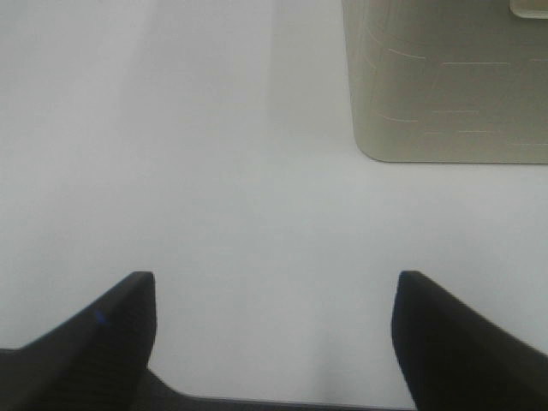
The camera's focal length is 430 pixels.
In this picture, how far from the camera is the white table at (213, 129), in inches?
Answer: 17.0
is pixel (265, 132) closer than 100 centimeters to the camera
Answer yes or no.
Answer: yes
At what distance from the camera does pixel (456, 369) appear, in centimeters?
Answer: 8.6
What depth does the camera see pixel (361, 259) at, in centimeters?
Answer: 35.2
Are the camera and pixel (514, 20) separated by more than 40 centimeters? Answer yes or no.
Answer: no
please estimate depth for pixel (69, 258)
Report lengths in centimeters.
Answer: 35.4
